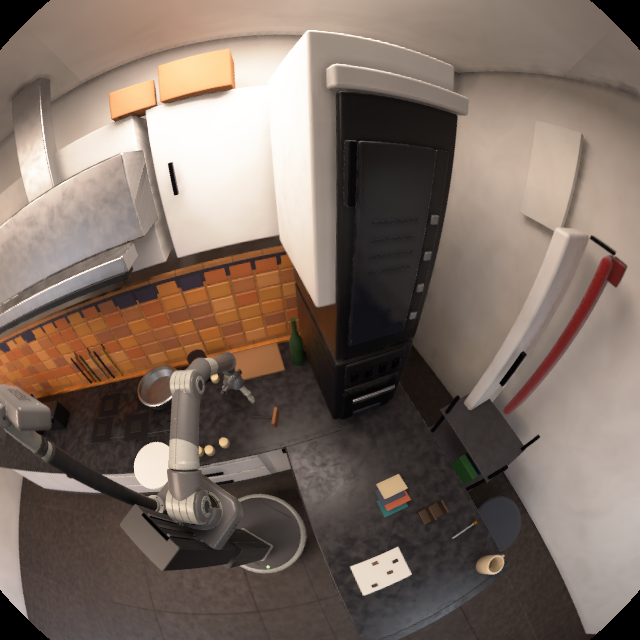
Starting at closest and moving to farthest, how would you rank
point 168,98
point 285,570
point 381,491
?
point 168,98 → point 381,491 → point 285,570

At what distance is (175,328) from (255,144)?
1.099m

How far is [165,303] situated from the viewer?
48.07 inches

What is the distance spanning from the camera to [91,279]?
647 millimetres

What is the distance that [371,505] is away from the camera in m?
0.886

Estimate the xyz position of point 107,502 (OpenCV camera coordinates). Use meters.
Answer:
(-1.991, 1.710, 1.303)

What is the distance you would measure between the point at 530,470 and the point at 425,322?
5.940 ft

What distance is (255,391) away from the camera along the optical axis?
1373 millimetres

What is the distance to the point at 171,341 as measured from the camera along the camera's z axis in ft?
4.541

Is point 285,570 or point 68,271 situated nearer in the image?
point 68,271

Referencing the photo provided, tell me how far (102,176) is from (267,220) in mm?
784

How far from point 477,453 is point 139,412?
202.1 cm

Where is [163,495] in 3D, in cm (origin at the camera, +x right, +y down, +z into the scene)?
(-55.4, 62.1, 61.9)

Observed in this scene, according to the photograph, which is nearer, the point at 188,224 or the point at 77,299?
the point at 188,224

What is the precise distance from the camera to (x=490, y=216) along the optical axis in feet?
4.561

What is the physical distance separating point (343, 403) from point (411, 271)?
68.4 cm

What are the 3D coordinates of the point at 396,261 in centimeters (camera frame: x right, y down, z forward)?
(22.1, -16.9, 69.4)

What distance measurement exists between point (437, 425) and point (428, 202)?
1.411m

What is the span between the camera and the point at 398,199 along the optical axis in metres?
0.567

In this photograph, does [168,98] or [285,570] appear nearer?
[168,98]

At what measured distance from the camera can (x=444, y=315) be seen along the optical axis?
85.85 inches

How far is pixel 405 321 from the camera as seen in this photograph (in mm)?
893

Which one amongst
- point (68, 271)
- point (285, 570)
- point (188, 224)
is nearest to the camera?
point (68, 271)
